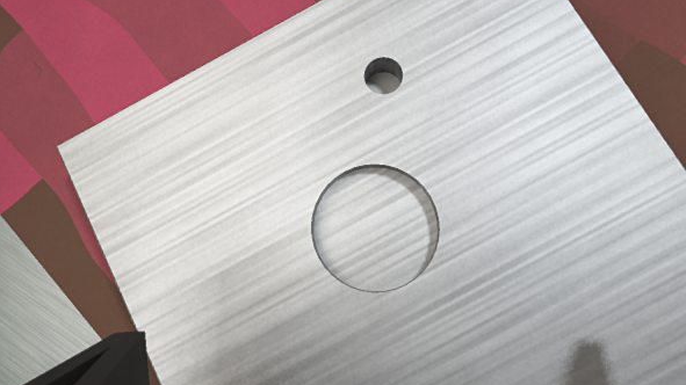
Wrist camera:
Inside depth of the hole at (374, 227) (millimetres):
5 mm
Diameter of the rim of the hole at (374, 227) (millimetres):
29 mm
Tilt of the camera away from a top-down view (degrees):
7 deg
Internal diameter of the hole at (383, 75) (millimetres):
9 mm
